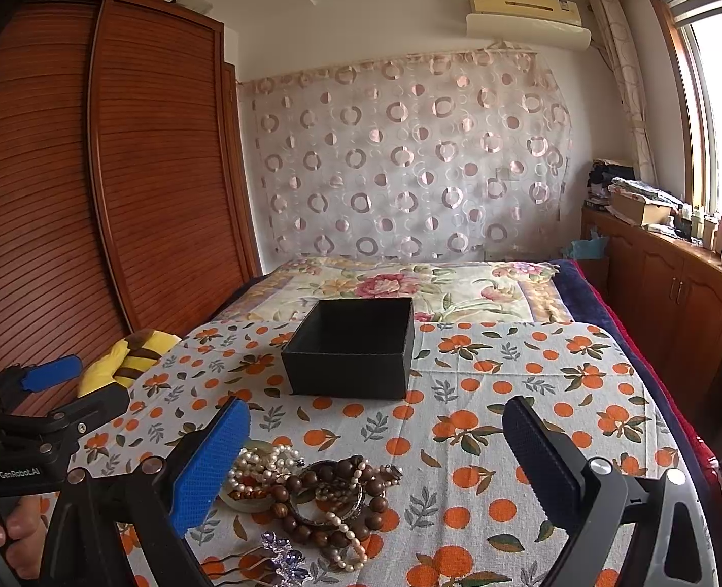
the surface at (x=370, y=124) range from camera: 1.931 meters
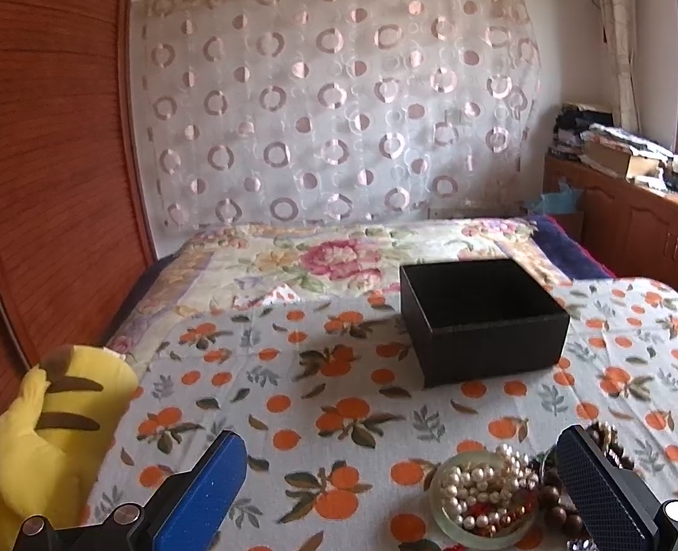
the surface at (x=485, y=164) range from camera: 2.092 meters
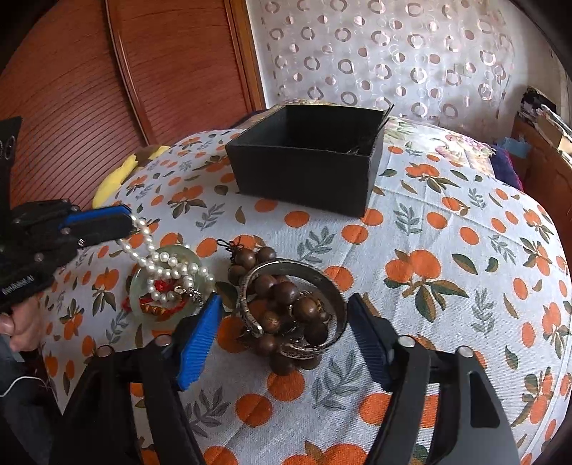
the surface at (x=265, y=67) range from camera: 1.721 meters
